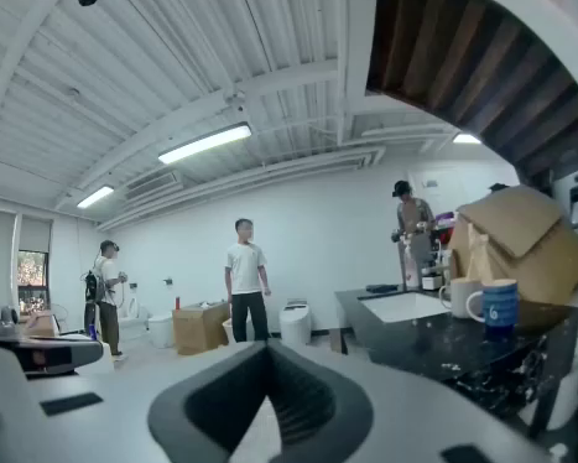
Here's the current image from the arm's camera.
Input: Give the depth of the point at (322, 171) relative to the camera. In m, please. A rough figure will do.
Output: ~2.87 metres
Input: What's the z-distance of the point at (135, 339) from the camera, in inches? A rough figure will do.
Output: ~92 inches
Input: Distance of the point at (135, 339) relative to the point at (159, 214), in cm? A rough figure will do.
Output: ~245 centimetres
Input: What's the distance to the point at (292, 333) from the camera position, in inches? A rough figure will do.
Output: ~80 inches
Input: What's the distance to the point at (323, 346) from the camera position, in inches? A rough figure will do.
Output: ~83 inches
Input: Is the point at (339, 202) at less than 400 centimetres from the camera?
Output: yes
